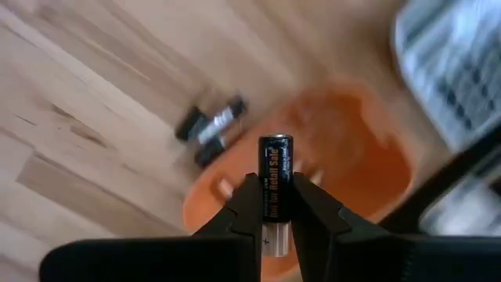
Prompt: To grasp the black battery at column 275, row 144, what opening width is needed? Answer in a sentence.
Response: I'd put it at 0.5 inches.

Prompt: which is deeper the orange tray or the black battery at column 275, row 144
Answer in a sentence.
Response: The orange tray, it's more distant.

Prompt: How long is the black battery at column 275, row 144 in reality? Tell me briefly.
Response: Around 1.3 inches long.

